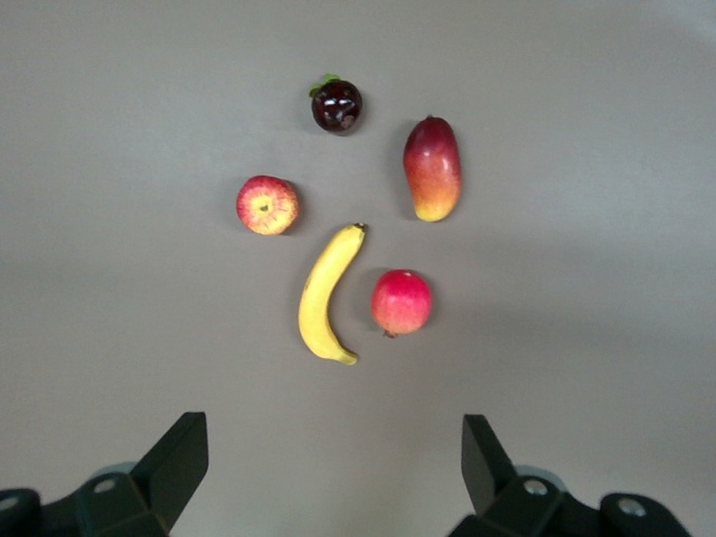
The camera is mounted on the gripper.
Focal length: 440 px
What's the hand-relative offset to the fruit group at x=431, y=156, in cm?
9.0 right; 16.7 up; 35.0 forward
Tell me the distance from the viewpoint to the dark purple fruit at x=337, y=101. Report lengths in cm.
50.0
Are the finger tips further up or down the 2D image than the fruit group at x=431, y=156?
down
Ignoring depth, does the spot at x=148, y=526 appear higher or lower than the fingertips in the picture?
lower
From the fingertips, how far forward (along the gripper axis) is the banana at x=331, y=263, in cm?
38.7
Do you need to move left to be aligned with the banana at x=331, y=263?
yes
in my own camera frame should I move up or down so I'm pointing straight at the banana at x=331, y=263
up
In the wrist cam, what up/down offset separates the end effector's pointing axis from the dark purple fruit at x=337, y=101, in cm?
23.1 up
